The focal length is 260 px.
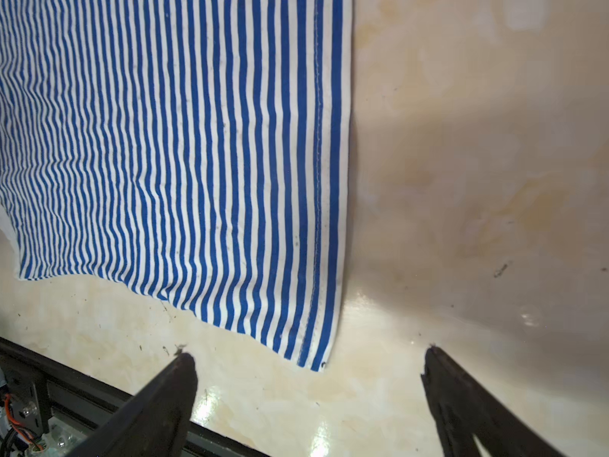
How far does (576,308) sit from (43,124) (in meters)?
0.380

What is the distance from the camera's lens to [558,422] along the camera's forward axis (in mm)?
107

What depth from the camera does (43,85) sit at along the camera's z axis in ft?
0.717

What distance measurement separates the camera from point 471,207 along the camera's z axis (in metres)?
0.107

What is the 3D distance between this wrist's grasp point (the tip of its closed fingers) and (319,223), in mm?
63

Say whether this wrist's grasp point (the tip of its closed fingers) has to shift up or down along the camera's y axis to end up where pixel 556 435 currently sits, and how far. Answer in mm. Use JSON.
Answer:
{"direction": "down", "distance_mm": 34}

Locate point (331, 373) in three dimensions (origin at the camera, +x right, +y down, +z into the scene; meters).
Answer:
(0.016, 0.077, 0.148)

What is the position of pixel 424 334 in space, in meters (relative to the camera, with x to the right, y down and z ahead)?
(0.058, 0.048, 0.123)

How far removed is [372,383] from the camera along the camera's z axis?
0.139 m

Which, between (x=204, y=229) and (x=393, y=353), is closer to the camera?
(x=393, y=353)

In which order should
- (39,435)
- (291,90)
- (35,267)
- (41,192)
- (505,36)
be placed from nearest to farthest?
(505,36) < (291,90) < (41,192) < (35,267) < (39,435)

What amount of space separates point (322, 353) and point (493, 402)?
0.093 metres

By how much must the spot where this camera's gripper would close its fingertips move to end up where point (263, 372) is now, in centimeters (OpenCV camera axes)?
(-2.8, 4.0, 7.3)

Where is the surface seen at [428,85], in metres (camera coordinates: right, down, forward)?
(0.053, -0.057, 0.106)

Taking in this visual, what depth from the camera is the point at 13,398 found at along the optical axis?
1.048 ft

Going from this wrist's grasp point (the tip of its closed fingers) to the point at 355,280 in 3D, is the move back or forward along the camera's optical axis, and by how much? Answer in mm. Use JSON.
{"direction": "forward", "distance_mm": 37}

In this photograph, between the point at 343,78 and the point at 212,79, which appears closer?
the point at 343,78

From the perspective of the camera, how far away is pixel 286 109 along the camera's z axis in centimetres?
13.3

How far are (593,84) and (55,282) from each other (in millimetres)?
408

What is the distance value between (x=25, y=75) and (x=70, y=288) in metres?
0.185

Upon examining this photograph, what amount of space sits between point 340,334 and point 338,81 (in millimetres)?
122

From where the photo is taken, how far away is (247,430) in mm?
183

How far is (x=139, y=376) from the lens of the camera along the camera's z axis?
22.8 cm

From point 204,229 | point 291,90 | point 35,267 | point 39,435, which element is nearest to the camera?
point 291,90

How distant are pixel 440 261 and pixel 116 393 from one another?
0.299 meters

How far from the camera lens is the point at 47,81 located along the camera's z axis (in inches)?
8.52

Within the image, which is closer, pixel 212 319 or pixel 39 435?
pixel 212 319
